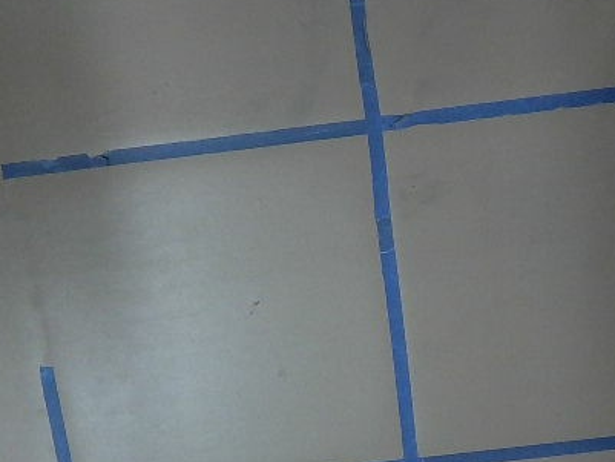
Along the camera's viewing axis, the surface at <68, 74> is forty-eight centimetres out.
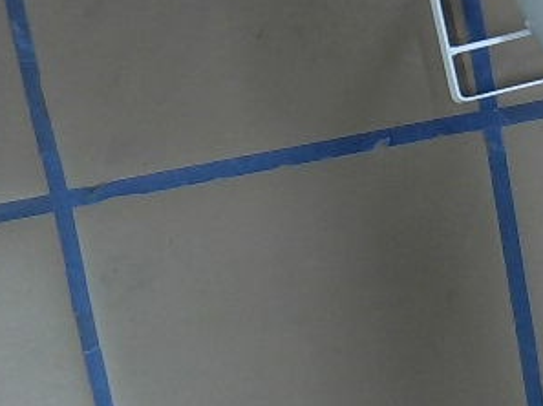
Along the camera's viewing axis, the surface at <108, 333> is forty-seven centimetres out.
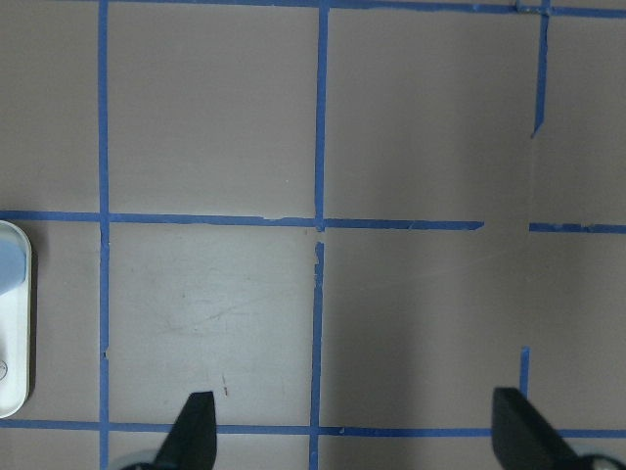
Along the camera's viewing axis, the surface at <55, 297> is fifty-one centimetres out.
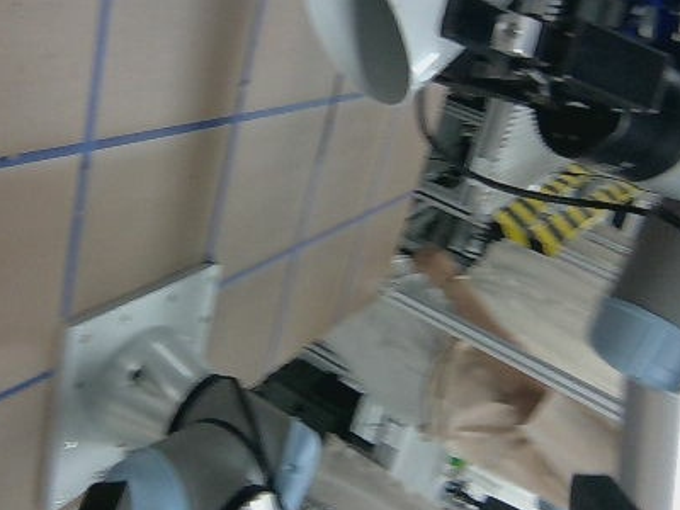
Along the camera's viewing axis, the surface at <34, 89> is sixty-two centimetres out.
